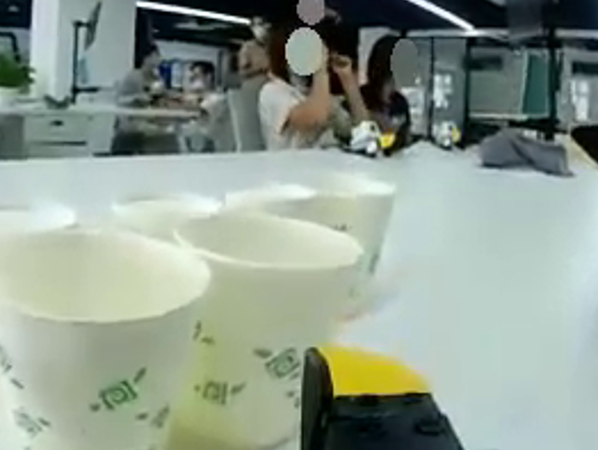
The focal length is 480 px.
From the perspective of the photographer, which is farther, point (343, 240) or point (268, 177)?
point (268, 177)

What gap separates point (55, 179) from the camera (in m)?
0.656

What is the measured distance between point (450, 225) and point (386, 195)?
323mm

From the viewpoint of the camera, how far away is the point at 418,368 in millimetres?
261

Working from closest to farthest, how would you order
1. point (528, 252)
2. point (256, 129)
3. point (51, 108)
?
point (528, 252)
point (256, 129)
point (51, 108)

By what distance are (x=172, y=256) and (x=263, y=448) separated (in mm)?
96

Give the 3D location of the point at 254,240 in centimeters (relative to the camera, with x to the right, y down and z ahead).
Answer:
(-1.8, 0.6, 20.1)

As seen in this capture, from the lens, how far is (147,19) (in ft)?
16.691

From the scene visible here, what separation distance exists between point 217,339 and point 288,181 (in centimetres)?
66.6

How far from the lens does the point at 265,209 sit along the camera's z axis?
0.251 metres

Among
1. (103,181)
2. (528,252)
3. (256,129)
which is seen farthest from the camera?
(256,129)

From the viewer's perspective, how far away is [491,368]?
0.862ft

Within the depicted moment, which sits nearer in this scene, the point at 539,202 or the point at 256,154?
the point at 539,202

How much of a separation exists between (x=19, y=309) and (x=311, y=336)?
0.103m

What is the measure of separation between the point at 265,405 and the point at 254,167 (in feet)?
2.597

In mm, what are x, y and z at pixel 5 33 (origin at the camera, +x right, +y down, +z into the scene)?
(-3696, -2446, 5014)

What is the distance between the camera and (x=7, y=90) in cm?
256.7

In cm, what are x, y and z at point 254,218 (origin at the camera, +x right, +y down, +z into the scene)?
(-1.9, -0.3, 20.8)

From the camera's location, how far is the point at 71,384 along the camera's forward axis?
0.105m

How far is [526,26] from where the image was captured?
180.7cm

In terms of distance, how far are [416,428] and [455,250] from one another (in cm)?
42.3

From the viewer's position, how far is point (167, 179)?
735 millimetres

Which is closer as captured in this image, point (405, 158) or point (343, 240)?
point (343, 240)
